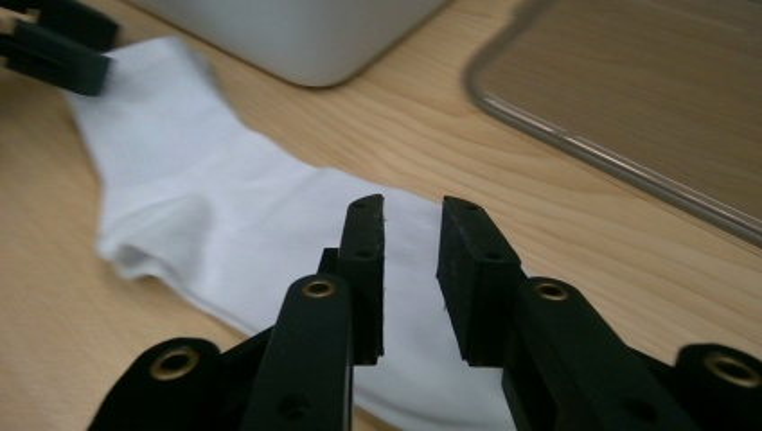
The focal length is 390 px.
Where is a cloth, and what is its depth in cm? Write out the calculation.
Position in the image: (223, 212)
Edges: (244, 332), (345, 175)
Span in pixels = sqrt((345 - 244)**2 + (332 - 175)**2) = 187 px
Real span ~ 8.5 cm
Depth = focal length * real span / span in pixels = 390 * 8.5 / 187 = 17.7 cm
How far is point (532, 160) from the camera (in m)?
0.21
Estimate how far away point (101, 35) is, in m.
0.25
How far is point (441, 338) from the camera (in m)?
0.15
